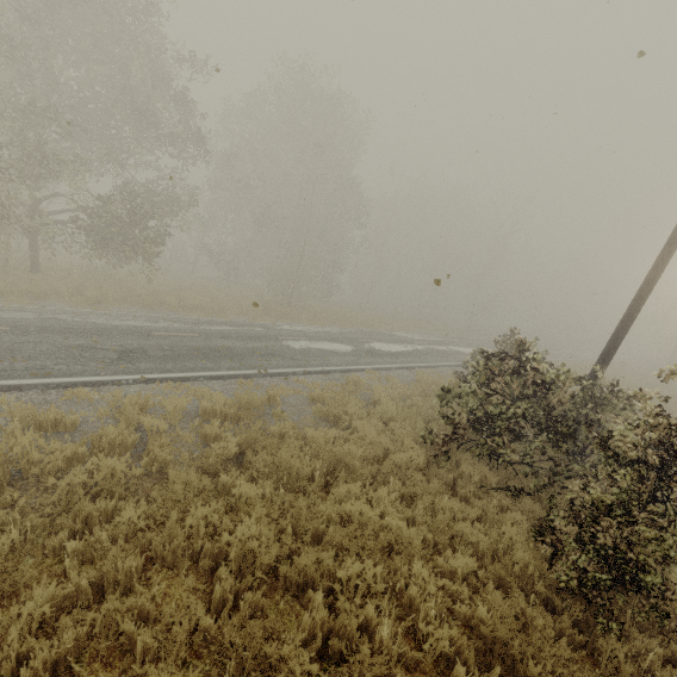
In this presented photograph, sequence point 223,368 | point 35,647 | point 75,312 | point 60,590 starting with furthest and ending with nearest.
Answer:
point 75,312 > point 223,368 > point 60,590 > point 35,647

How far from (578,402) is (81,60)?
24.1m

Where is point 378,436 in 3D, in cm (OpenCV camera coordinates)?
(89, 219, 835)

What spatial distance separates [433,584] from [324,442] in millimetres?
3345

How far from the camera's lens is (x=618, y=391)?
26.5ft

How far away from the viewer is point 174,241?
109 feet

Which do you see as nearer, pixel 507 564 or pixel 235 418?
pixel 507 564

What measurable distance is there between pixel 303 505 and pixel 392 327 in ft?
85.0

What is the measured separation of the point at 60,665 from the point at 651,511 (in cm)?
617

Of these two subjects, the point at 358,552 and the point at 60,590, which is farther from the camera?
the point at 358,552

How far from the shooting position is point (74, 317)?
41.4 feet

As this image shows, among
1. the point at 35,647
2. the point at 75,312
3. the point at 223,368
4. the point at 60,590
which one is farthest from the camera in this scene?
the point at 75,312

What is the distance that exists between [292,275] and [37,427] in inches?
869

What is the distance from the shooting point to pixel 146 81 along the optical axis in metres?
18.4

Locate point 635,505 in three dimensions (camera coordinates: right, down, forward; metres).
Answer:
(3.53, 1.99, 4.35)

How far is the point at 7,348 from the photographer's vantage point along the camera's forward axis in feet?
28.9

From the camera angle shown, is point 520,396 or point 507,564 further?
point 520,396

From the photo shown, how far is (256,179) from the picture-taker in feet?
93.0

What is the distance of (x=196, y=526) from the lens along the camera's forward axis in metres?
4.51

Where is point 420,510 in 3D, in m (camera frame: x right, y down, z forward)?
(1.28, 2.71, 5.84)
